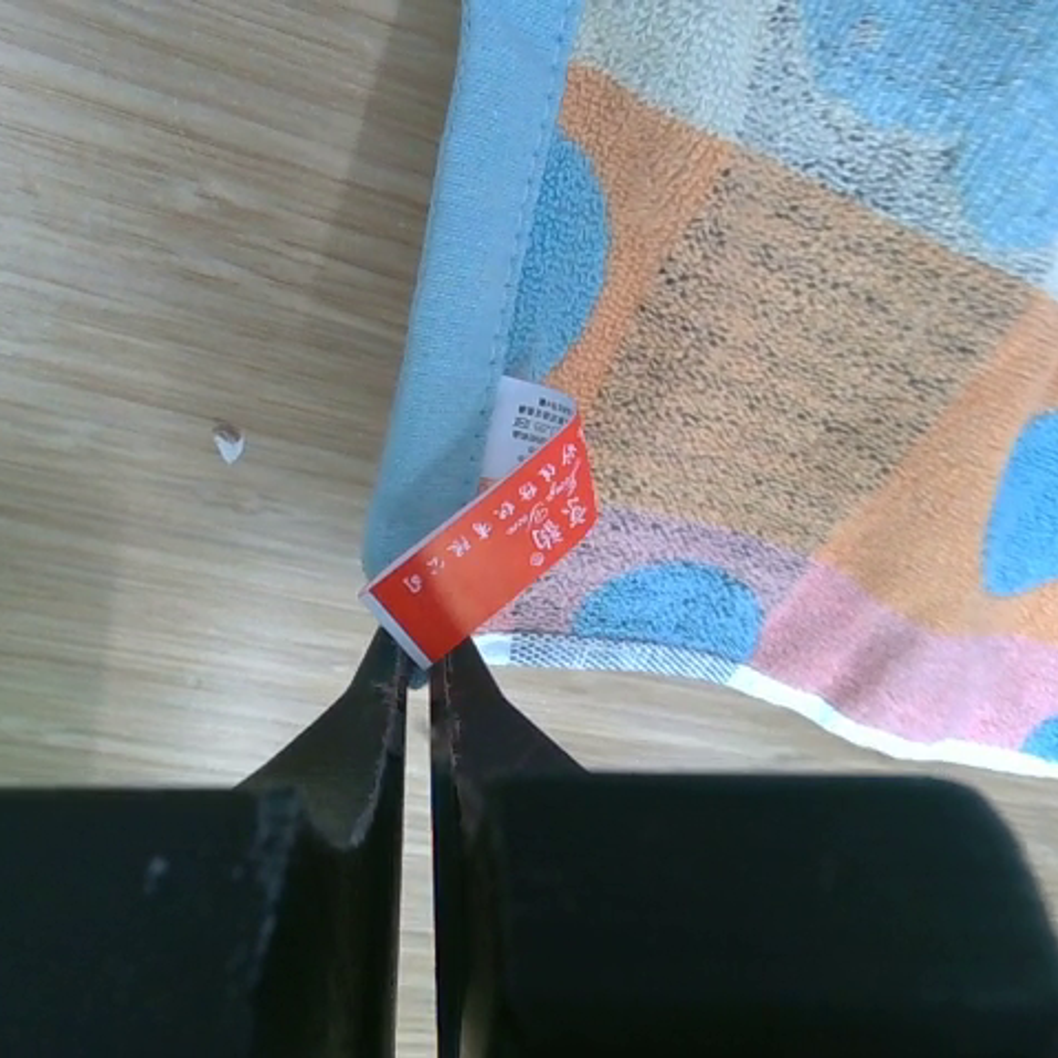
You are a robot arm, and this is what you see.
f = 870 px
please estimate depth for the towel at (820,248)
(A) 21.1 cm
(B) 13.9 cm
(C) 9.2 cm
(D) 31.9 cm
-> (B)
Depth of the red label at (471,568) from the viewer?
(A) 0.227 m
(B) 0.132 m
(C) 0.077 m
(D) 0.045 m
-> (B)
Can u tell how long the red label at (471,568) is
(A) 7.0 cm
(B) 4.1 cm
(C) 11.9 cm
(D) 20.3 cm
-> (B)
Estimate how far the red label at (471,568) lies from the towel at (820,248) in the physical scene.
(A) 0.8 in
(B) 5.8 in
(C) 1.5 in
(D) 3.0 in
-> (D)
